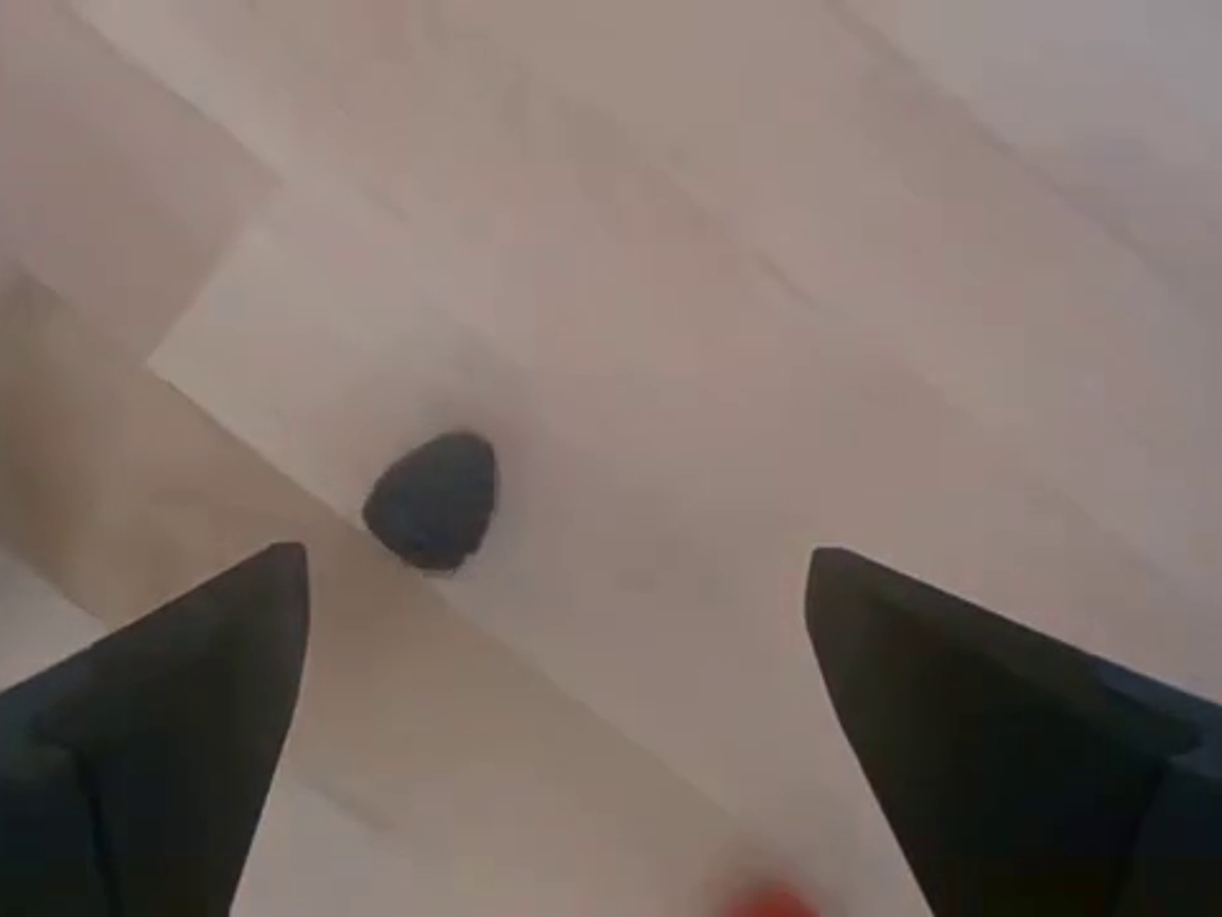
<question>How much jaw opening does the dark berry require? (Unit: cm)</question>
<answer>2.9 centimeters</answer>
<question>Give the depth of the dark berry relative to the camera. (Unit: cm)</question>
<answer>15.9 centimeters</answer>
